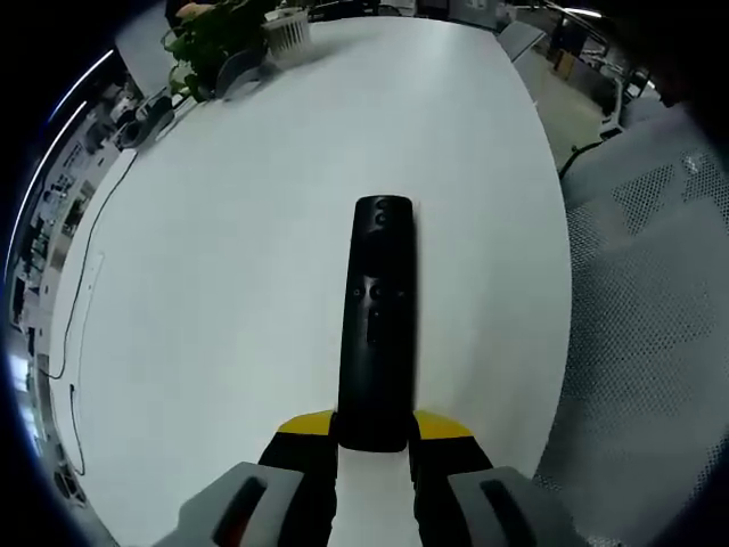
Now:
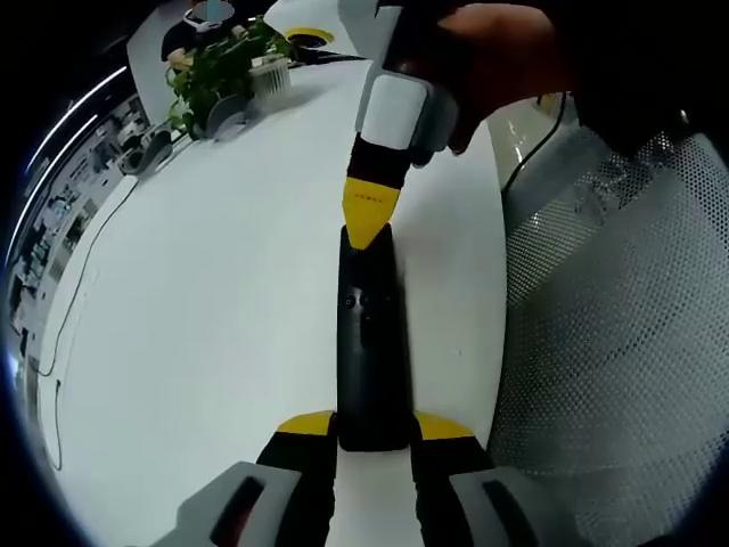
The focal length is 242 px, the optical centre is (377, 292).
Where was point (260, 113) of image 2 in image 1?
[276, 69]
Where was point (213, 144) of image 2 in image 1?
[222, 104]
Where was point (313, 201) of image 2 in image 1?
[368, 165]
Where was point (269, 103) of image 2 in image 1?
[286, 58]
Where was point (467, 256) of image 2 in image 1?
[538, 242]
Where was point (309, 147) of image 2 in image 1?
[346, 103]
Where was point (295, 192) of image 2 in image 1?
[342, 153]
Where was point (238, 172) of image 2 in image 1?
[262, 131]
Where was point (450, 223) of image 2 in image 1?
[519, 203]
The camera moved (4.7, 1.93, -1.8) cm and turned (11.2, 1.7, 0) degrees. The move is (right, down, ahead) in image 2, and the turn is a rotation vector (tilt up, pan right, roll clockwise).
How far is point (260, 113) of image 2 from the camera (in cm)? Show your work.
In image 1: (276, 69)
Lens distortion: too large to triangulate
Estimated depth ≈ 37.4 cm
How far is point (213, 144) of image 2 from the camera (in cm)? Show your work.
In image 1: (222, 104)
Lens distortion: too large to triangulate
Estimated depth ≈ 33.3 cm
